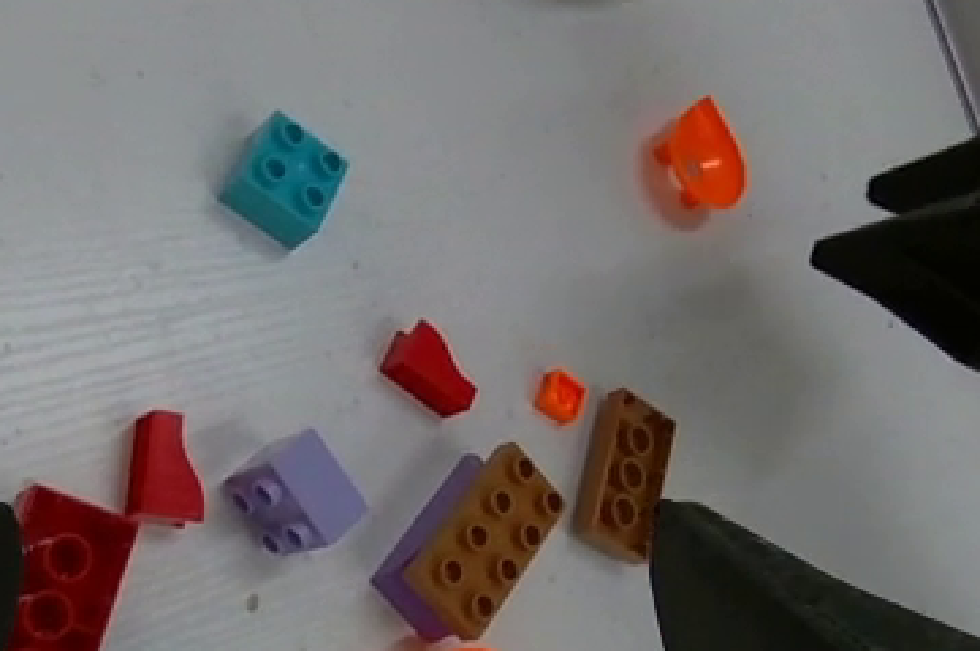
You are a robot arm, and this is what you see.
When the purple brick seen at (449, 495) is moved to the small teal cube seen at (286, 183), does it go right or left in the photo? -> left
With the lilac brick seen at (297, 500) as reference, answer right or left: where is the purple brick seen at (449, 495) in the image? -> right
Check this for me: is the small teal cube seen at (286, 183) narrower than 2 cm? -> nope
As the frame is displayed, does the small teal cube seen at (286, 183) sit down or up from the purple brick seen at (449, 495)? -> up
Should the small teal cube seen at (286, 183) go down or up in the frame in order to reach the lilac brick seen at (297, 500)? -> down
